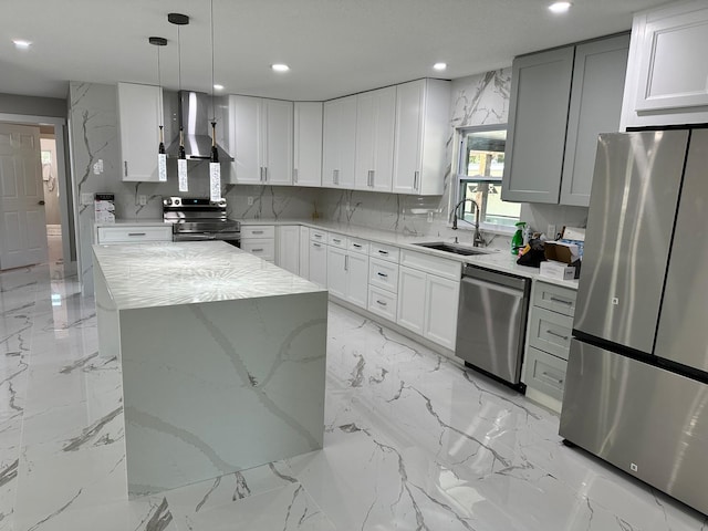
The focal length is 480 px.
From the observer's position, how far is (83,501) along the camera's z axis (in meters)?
2.09

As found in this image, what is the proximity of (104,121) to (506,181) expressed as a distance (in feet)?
14.1

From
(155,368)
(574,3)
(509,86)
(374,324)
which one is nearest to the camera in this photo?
(155,368)

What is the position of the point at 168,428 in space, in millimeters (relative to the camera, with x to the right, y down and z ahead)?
(-830, 731, 2166)

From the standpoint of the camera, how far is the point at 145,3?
2768 mm

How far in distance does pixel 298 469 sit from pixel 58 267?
6173 millimetres

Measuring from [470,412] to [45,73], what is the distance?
16.3ft

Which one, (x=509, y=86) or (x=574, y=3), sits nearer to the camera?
(x=574, y=3)

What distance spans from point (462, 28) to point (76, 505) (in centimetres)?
326

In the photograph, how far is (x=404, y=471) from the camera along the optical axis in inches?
94.3

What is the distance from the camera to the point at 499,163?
168 inches

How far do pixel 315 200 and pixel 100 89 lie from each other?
290cm

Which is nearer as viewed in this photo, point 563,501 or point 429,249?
point 563,501

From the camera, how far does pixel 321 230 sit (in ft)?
18.3

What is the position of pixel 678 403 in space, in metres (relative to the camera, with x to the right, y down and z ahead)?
(1.47, 0.62, 2.18)

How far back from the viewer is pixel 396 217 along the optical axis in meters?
5.36

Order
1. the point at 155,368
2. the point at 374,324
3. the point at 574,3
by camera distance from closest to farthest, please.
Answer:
the point at 155,368, the point at 574,3, the point at 374,324

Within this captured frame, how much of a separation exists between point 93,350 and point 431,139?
3.40m

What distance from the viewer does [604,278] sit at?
8.07 feet

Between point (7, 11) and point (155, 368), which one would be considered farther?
point (7, 11)

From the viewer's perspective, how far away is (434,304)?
156 inches

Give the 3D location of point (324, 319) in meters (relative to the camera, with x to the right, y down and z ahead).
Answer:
(-0.15, 0.27, 2.47)

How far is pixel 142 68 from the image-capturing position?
14.4ft
